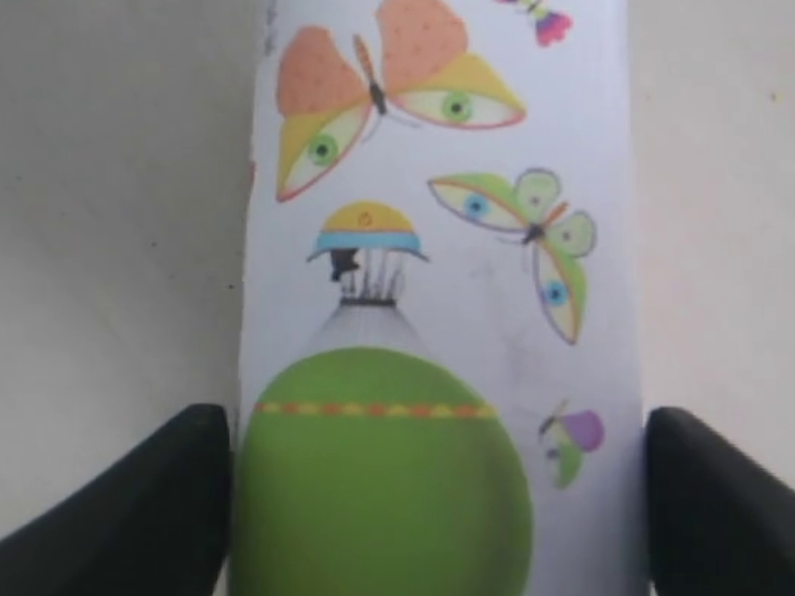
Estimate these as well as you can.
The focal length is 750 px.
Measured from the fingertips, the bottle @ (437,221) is 4.1cm away.
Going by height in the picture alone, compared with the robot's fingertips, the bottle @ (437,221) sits higher.
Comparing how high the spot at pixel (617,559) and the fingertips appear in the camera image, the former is lower.
